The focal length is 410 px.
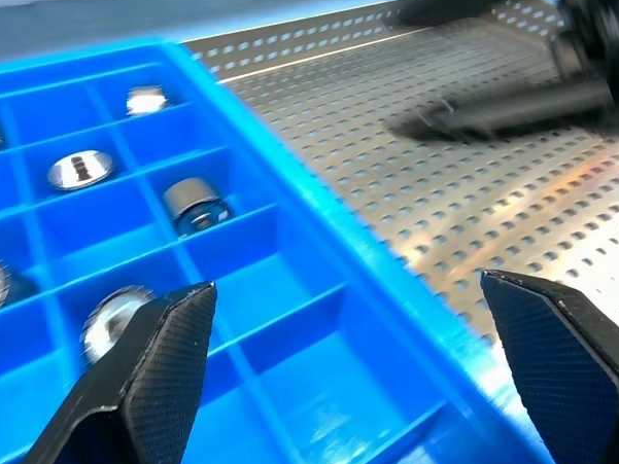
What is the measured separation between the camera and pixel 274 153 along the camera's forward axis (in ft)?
0.627

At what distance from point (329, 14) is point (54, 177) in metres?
0.331

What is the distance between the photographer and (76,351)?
152 mm

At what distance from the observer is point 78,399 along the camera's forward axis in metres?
0.060

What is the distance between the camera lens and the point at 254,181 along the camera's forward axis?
0.211 metres

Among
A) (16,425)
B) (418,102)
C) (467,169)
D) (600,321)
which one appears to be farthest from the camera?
(418,102)

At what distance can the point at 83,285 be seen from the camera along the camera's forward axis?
6.34 inches

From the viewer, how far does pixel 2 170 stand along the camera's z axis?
0.710 ft

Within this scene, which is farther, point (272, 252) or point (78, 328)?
point (272, 252)

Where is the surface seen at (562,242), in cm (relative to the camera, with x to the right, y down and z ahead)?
(15.4, 0.6, 24.4)

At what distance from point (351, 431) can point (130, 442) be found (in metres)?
0.115

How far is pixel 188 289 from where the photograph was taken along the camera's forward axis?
0.095 m

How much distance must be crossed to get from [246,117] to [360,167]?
0.326 feet

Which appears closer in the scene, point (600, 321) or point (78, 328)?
point (600, 321)

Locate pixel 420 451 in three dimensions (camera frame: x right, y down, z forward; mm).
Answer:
(42, 82, 150)

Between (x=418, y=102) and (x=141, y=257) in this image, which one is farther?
(x=418, y=102)

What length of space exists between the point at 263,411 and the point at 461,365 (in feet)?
0.211

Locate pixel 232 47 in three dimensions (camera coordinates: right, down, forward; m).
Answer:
(-0.074, -0.177, 0.388)

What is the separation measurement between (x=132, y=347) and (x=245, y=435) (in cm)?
10.2

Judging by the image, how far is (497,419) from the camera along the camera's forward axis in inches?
4.33

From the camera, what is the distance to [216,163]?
0.229 m

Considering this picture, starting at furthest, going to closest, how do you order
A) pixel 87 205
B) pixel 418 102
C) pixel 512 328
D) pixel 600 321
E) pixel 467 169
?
pixel 418 102 > pixel 467 169 > pixel 87 205 > pixel 512 328 > pixel 600 321

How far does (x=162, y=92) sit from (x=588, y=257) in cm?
29.4
